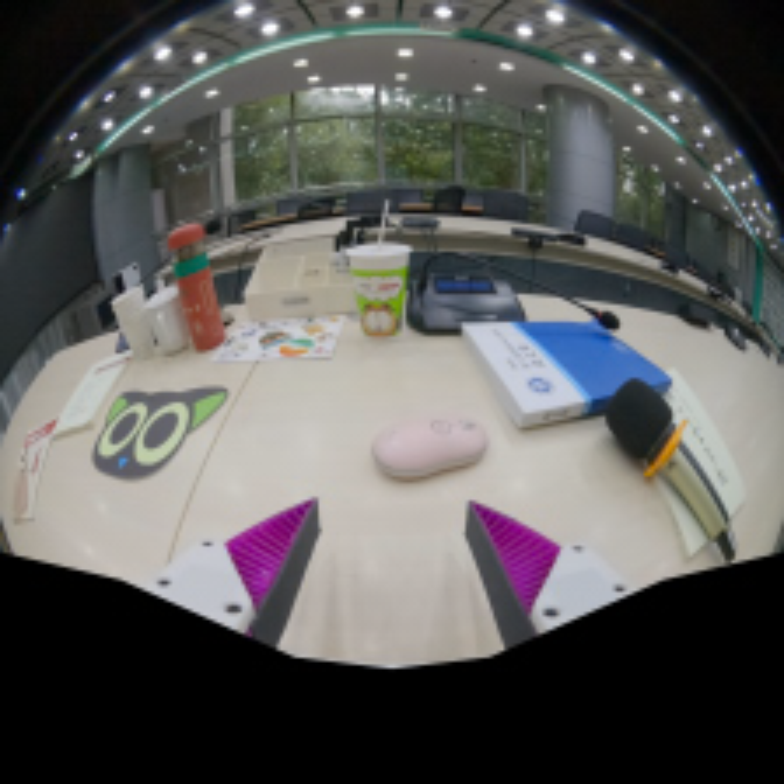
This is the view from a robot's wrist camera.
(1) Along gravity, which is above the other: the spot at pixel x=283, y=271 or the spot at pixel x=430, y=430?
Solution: The spot at pixel x=283, y=271.
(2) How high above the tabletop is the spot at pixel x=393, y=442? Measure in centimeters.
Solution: 2.9 centimeters.
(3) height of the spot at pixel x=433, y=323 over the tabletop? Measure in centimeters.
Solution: 1.6 centimeters.
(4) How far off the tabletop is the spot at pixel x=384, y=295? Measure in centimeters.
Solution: 7.6 centimeters.
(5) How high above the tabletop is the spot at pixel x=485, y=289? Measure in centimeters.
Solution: 4.7 centimeters.
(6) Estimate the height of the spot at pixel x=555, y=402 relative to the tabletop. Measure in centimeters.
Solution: 2.7 centimeters.
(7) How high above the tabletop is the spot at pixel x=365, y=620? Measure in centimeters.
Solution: 0.0 centimeters.
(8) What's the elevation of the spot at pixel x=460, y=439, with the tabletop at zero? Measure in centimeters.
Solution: 2.5 centimeters.
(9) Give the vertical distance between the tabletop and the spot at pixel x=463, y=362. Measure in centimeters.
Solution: 0.0 centimeters.
